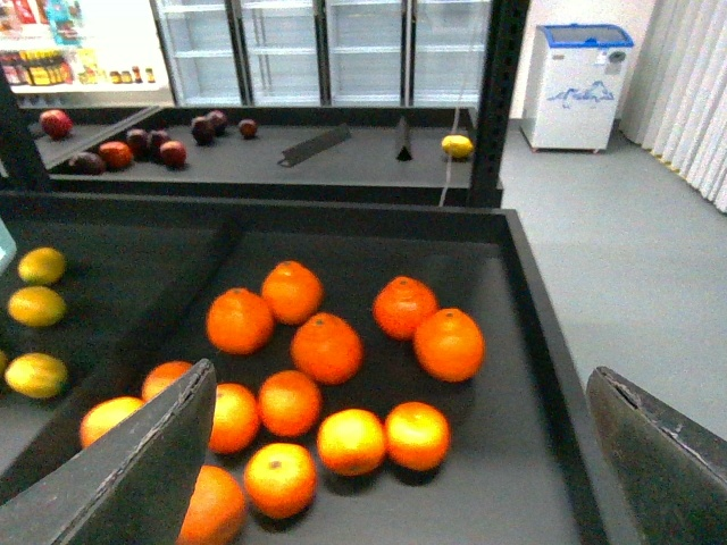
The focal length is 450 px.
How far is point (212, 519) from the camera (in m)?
0.412
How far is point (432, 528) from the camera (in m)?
0.455
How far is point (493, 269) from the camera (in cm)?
86.7
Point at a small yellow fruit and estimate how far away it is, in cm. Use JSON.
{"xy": [36, 375], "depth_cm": 58.7}
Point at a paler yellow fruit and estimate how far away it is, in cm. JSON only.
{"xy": [41, 267], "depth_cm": 83.1}
